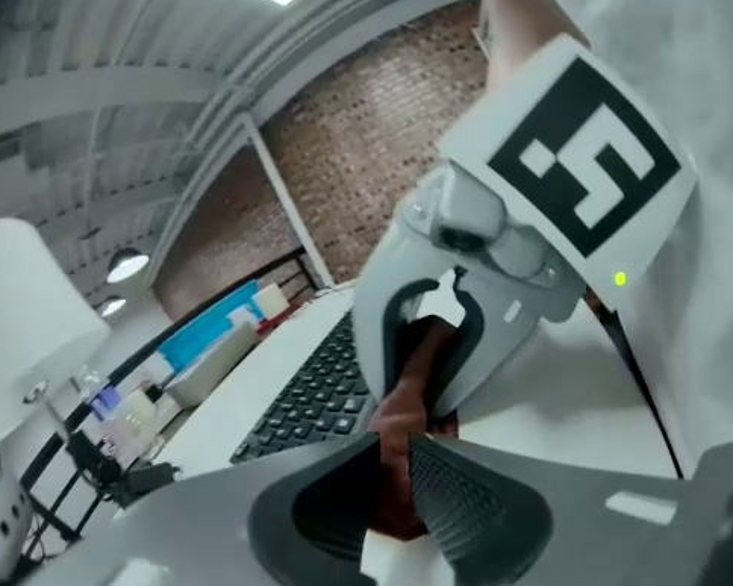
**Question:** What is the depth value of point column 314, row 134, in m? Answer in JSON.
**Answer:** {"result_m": 2.003}

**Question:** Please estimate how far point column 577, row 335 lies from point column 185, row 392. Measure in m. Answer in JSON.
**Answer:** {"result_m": 0.625}

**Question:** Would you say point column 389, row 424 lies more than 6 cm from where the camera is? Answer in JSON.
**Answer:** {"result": true}

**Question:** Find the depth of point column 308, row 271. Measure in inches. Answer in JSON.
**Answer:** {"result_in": 101.4}

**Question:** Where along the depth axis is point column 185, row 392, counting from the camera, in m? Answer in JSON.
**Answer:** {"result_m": 0.388}

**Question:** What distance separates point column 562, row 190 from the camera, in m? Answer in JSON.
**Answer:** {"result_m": 0.071}

